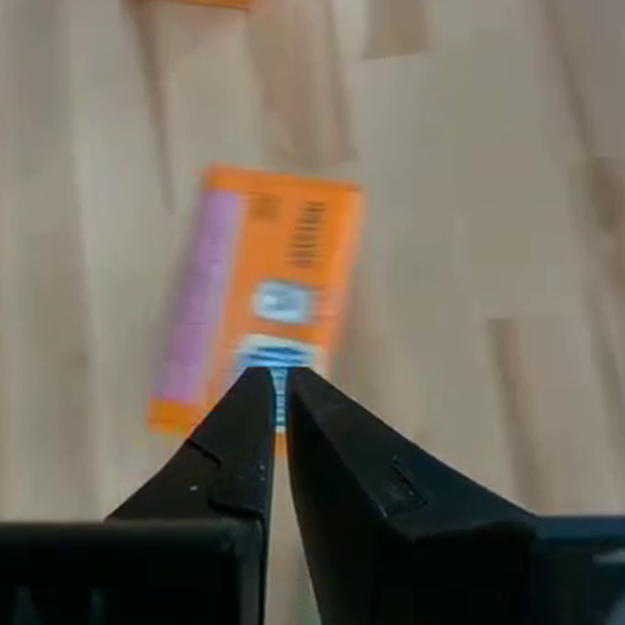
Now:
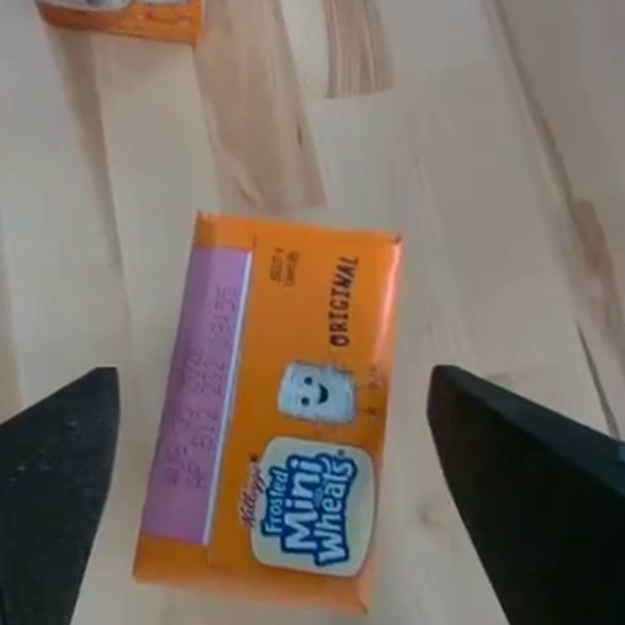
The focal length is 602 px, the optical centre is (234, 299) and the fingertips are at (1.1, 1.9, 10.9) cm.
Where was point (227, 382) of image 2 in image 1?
[218, 293]
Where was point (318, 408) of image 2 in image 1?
[283, 313]
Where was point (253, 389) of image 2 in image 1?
[236, 298]
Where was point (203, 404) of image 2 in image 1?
[200, 309]
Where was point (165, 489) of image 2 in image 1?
[171, 365]
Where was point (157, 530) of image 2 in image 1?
[165, 394]
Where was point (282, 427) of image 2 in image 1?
[255, 326]
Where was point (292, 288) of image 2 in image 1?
[270, 224]
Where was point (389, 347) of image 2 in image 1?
[342, 271]
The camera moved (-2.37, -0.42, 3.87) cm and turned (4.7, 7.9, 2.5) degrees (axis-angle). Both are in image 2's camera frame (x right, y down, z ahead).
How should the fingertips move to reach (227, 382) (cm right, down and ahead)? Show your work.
In image 1: (218, 293)
Lens distortion: small
Without the rotation = (218, 293) rotated by (-4.7, -7.9, -2.5) degrees = (135, 345)
Parallax in x = 135 - 227 = -92 px
Pixels from centre = 135 - 234 = -99 px
Depth = (focal length · move right - pixels from centre · move ahead) / parallax = (602 · (-2.37) - (-99) · 3.87) / (-92) = (-1426.74 - (-383.13)) / (-92) = -1043.61 / (-92) = 11.3 cm
Right of the camera = (x - centre x) · depth / focal length = (227 - 234) · 11.3 / 602 = -0.1 cm
Down from the camera = (y - centre y) · depth / focal length = (382 - 299) · 11.3 / 602 = 1.6 cm
Offset = (right, down, depth) - fingertips = (-0.1, 1.6, 11.3) - (1.1, 1.9, 10.9) = (-1.2, -0.3, 0.4) cm
Between the fingers? maybe
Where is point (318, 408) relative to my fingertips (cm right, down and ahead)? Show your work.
In image 1: (283, 313)
Lens distortion: small
Without the rotation = (283, 313) rotated by (-4.7, -7.9, -2.5) degrees = (202, 362)
Parallax in x = 202 - 318 = -116 px
Pixels from centre = 202 - 234 = -32 px
Depth = (focal length · move right - pixels from centre · move ahead) / parallax = (602 · (-2.37) - (-32) · 3.87) / (-116) = (-1426.74 - (-123.84)) / (-116) = -1302.9 / (-116) = 11.2 cm
Right of the camera = (x - centre x) · depth / focal length = (318 - 234) · 11.2 / 602 = 1.6 cm
Down from the camera = (y - centre y) · depth / focal length = (408 - 299) · 11.2 / 602 = 2.0 cm
Offset = (right, down, depth) - fingertips = (1.6, 2.0, 11.2) - (1.1, 1.9, 10.9) = (0.5, 0.1, 0.3) cm
Between the fingers? yes
